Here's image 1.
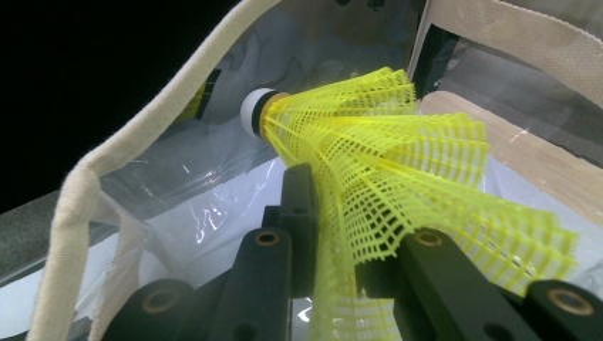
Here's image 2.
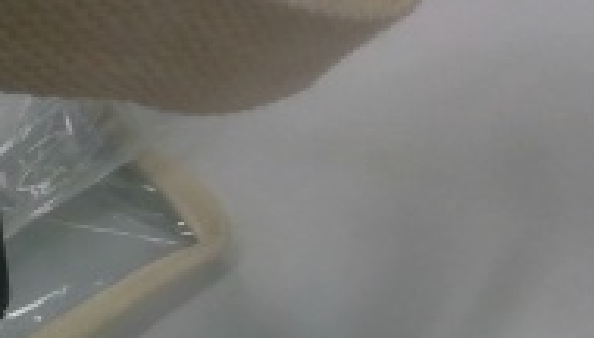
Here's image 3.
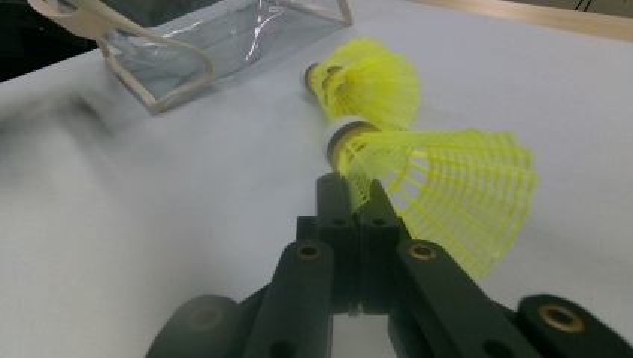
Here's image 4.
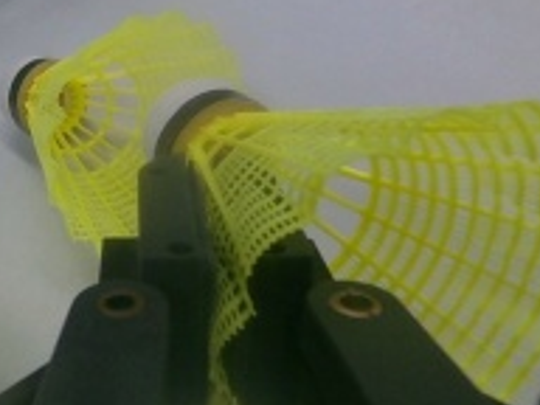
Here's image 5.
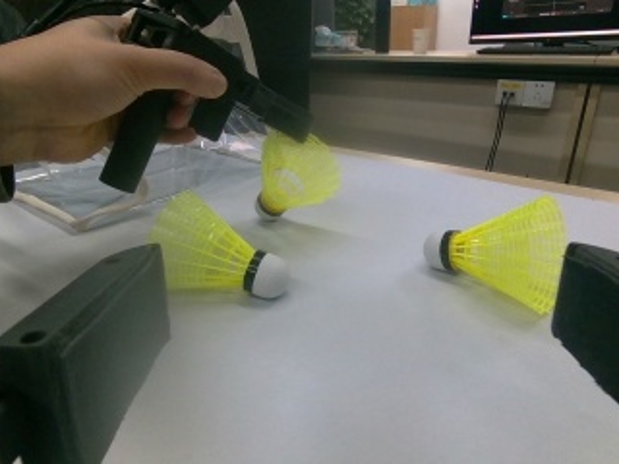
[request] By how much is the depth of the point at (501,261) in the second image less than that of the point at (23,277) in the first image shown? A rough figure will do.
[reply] 4 cm
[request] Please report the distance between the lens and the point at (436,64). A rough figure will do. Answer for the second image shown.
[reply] around 30 cm
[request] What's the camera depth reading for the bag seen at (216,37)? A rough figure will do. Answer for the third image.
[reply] around 42 cm
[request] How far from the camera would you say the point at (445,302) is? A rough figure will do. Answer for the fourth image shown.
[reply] around 13 cm
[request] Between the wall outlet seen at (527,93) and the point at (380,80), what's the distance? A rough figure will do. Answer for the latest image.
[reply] around 53 cm
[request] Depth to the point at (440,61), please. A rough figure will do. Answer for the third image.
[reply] around 29 cm
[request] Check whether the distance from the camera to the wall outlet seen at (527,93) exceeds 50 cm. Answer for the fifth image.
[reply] yep
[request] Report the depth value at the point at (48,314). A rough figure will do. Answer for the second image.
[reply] around 16 cm
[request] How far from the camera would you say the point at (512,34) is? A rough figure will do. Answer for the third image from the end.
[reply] around 31 cm
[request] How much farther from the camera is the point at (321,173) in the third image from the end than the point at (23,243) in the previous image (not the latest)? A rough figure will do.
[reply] 4 cm
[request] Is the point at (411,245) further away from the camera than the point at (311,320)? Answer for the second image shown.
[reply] yep
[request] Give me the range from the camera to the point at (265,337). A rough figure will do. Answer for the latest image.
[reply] around 22 cm
